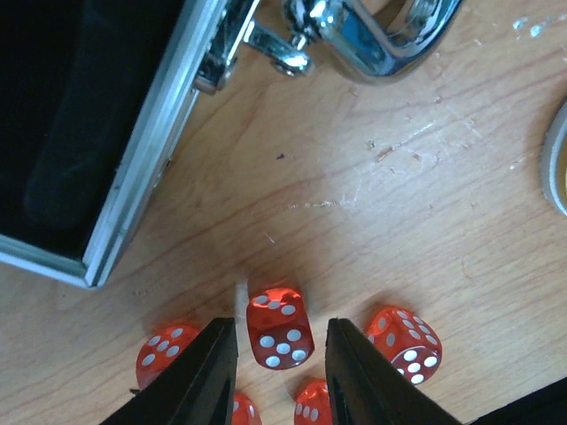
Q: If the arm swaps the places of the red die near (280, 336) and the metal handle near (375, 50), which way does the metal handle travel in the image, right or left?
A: Left
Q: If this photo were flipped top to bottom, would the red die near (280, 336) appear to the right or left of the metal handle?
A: Left
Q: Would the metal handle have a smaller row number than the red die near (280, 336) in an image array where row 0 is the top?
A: Yes
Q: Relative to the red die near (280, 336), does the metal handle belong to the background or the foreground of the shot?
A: The foreground
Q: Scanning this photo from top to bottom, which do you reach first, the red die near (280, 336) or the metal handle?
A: The metal handle
